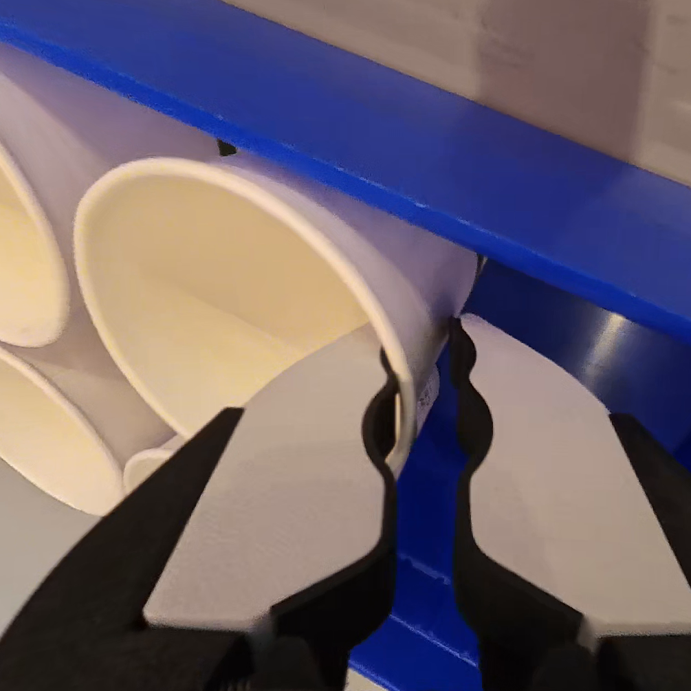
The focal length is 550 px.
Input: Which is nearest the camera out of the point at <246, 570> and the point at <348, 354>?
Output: The point at <246, 570>.
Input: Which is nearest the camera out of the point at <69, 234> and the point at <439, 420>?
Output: The point at <69, 234>.
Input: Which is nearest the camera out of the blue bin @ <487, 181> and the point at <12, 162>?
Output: The blue bin @ <487, 181>.
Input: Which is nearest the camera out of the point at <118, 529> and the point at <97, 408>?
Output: The point at <118, 529>.
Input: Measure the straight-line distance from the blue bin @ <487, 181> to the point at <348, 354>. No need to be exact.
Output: Approximately 5 centimeters.
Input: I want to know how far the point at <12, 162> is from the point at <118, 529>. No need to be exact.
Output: Approximately 9 centimeters.
